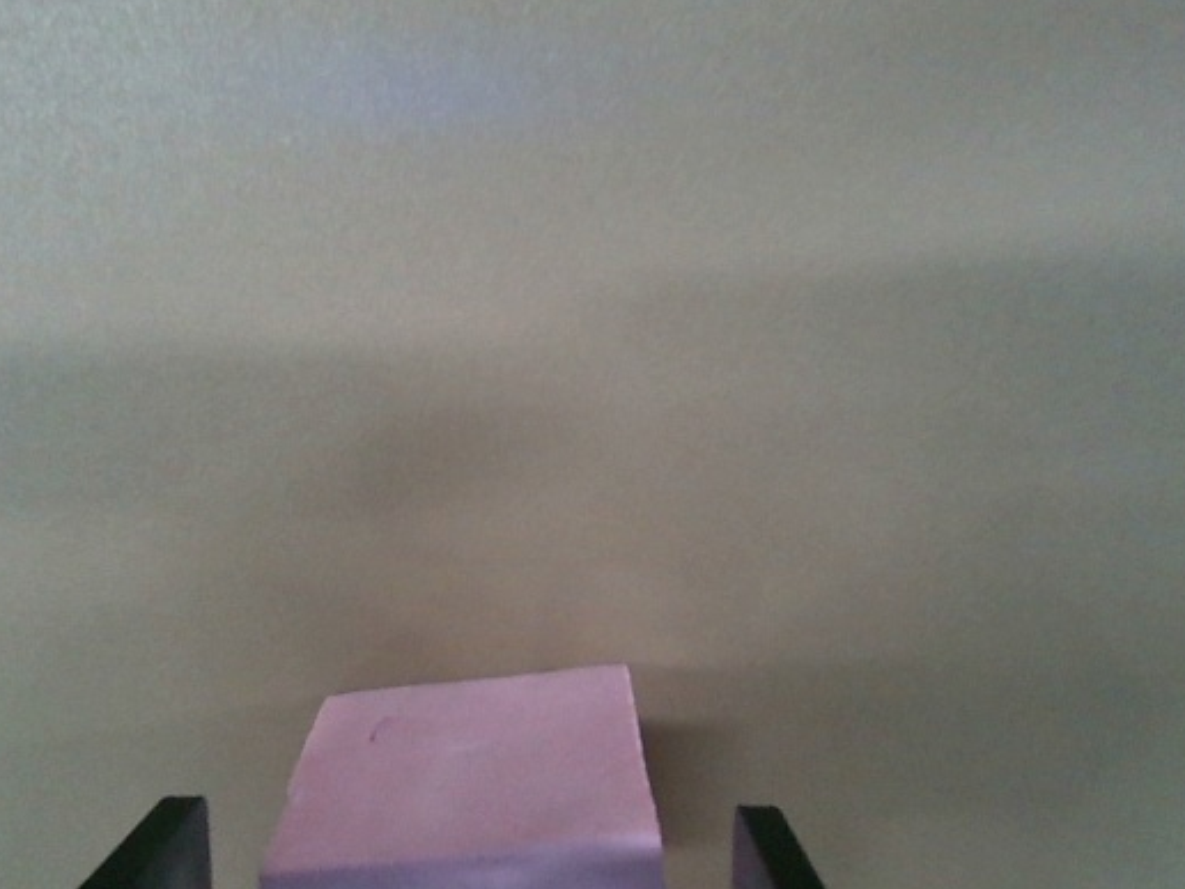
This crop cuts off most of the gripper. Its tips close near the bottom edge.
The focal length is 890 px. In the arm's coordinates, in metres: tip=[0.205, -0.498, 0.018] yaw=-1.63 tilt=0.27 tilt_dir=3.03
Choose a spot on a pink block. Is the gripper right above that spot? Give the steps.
Pink block: at (462, 871)
Going straight down, the gripper lands at: (472, 849)
Gap right in the image ≈ 0.002 m
Gap up in the image ≈ 0.021 m (measured in the arm's xy plane; from this camera angle, the point appears below the landing spot)
Image right, in the arm's axes = (cos(yaw), sin(yaw)) = (cos(-1.63), sin(-1.63)) = (-0.059, -0.998)
Image up, in the arm's axes = (-sin(yaw), cos(yaw)) = (0.998, -0.059)
Move = gap right * image right + gap up * image up = 0.002 * (-0.059, -0.998) + 0.021 * (0.998, -0.059) = (0.021, -0.003) m
New position = tip + move = (0.205, -0.498) + (0.021, -0.003) = (0.226, -0.501) m
Length of the move = sqrt(0.021^2 + (-0.003)^2) = 0.021 m
Lined up (within 0.02 m)? 0.021 >= 0.02, so no
